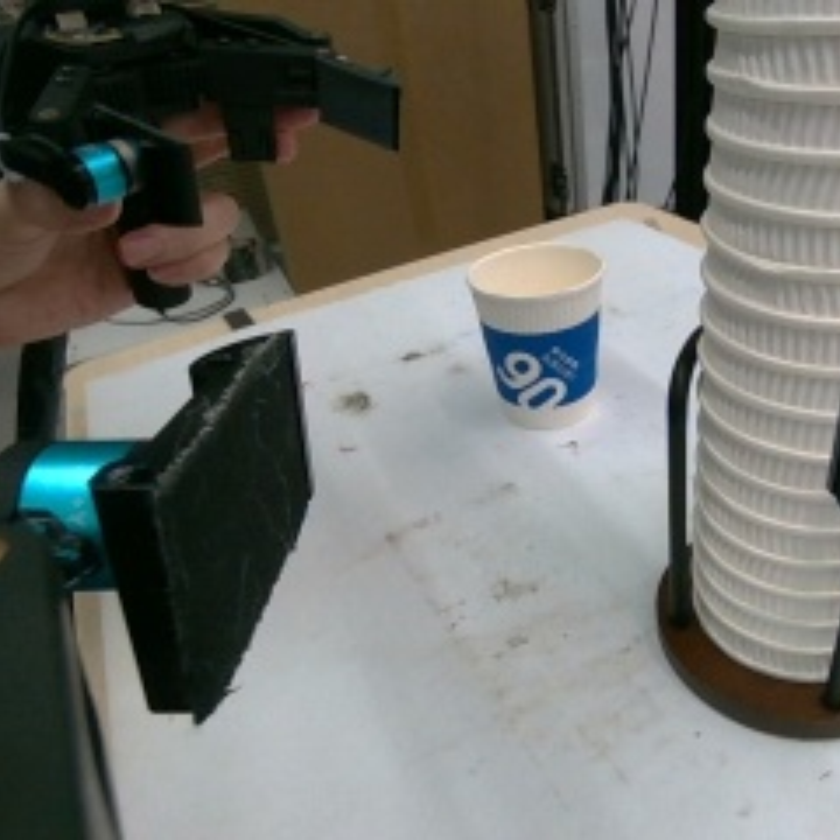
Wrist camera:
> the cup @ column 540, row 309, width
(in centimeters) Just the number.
6.3
